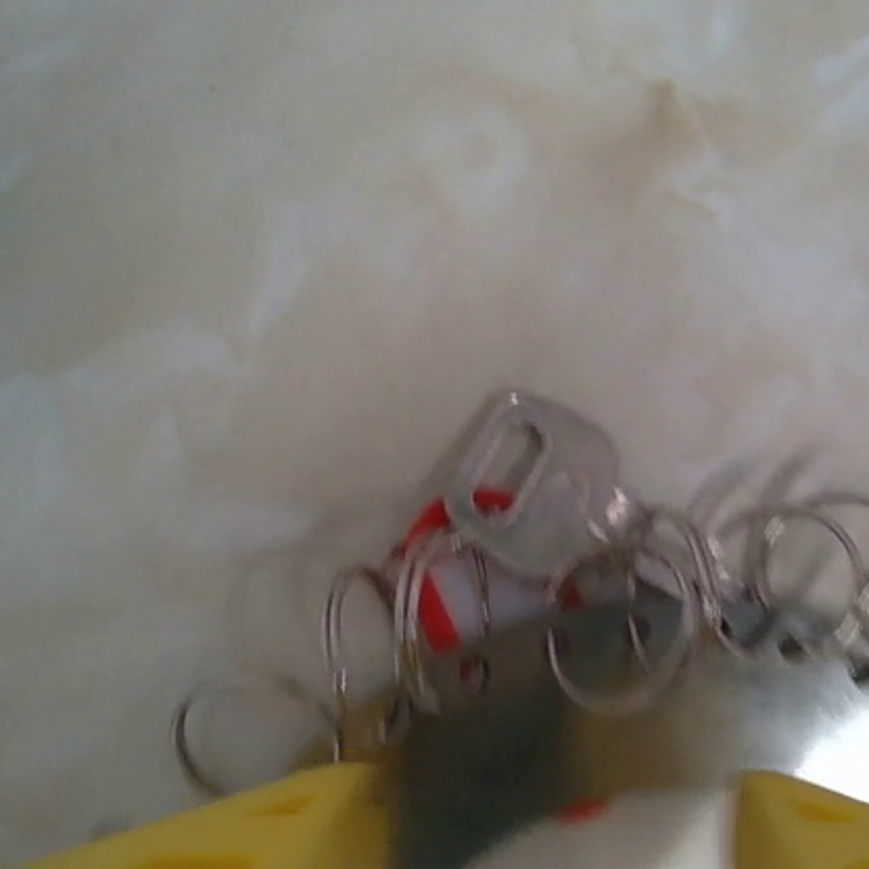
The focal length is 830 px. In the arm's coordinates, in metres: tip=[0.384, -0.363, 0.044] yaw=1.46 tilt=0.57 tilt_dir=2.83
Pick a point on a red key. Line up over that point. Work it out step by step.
Red key: at (441, 585)
Going straight down, the gripper lands at: (531, 766)
Gap right in the picture ≈ -0.013 m
Gap up in the picture ≈ 0.026 m
Picture right, in the arm's axes = (cos(yaw), sin(yaw)) = (cos(1.46), sin(1.46)) = (0.111, 0.994)
Picture up, in the arm's axes = (-sin(yaw), cos(yaw)) = (-0.994, 0.111)
Move = gap right · picture right + gap up · picture up = -0.013 · (0.111, 0.994) + 0.026 · (-0.994, 0.111) = (-0.027, -0.010) m
New position = tip + move = (0.384, -0.363) + (-0.027, -0.010) = (0.357, -0.373) m
Distance to move = √((-0.027)² + (-0.010)²) = 0.029 m
Lined up to begin with (within 0.02 m)? 0.029 ≥ 0.02, so no
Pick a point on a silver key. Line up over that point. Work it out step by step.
Silver key: at (529, 473)
Going straight down, the gripper lands at: (531, 766)
Gap right in the picture ≈ -0.001 m
Gap up in the picture ≈ 0.042 m
Picture right, in the arm's axes = (cos(yaw), sin(yaw)) = (cos(1.46), sin(1.46)) = (0.111, 0.994)
Picture up, in the arm's axes = (-sin(yaw), cos(yaw)) = (-0.994, 0.111)
Move = gap right · picture right + gap up · picture up = -0.001 · (0.111, 0.994) + 0.042 · (-0.994, 0.111) = (-0.042, 0.004) m
New position = tip + move = (0.384, -0.363) + (-0.042, 0.004) = (0.342, -0.359) m
Distance to move = √((-0.042)² + 0.004²) = 0.042 m
Lined up to begin with (within 0.02 m)? 0.042 ≥ 0.02, so no
